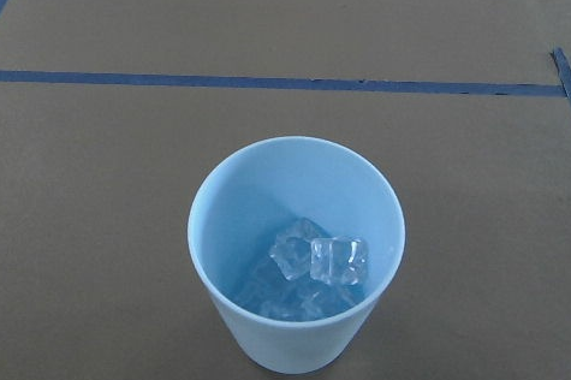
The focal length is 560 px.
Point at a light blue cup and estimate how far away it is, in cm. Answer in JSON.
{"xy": [280, 180], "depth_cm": 23.6}
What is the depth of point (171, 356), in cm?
25.1
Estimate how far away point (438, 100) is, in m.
0.355
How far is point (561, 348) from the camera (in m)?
0.253
